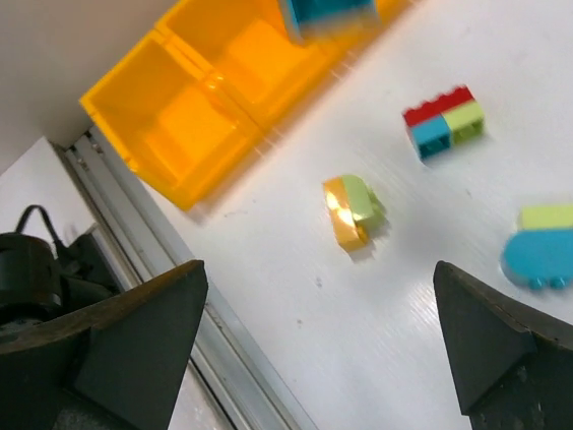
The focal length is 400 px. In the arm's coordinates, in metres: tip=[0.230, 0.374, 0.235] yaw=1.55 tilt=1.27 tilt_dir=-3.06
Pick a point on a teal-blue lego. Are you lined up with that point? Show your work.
Teal-blue lego: pixel (552, 258)
Where the gripper would land, going straight down: (407, 333)
Gap right in the image ≈ 0.116 m
Gap up in the image ≈ 0.047 m
Image right, in the arm's axes = (cos(yaw), sin(yaw)) = (cos(1.55), sin(1.55)) = (0.021, 1.000)
Image up, in the arm's axes = (-sin(yaw), cos(yaw)) = (-1.000, 0.021)
Move = gap right × image right + gap up × image up = 0.116 × (0.021, 1.000) + 0.047 × (-1.000, 0.021) = (-0.045, 0.117) m
Goal = tip + move = (0.230, 0.374) + (-0.045, 0.117) = (0.185, 0.491) m
Length of the move = √((-0.045)² + 0.117²) = 0.125 m
Lined up (within 0.02 m)? 0.125 ≥ 0.02, so no
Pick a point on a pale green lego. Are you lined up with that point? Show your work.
Pale green lego: pixel (463, 119)
Where the gripper would land, going straight down: (407, 333)
Gap right in the image ≈ 0.066 m
Gap up in the image ≈ 0.178 m
Image right, in the arm's axes = (cos(yaw), sin(yaw)) = (cos(1.55), sin(1.55)) = (0.021, 1.000)
Image up, in the arm's axes = (-sin(yaw), cos(yaw)) = (-1.000, 0.021)
Move = gap right × image right + gap up × image up = 0.066 × (0.021, 1.000) + 0.178 × (-1.000, 0.021) = (-0.177, 0.070) m
Goal = tip + move = (0.230, 0.374) + (-0.177, 0.070) = (0.053, 0.444) m
Length of the move = √((-0.177)² + 0.070²) = 0.190 m
Lined up (within 0.02 m)? 0.190 ≥ 0.02, so no
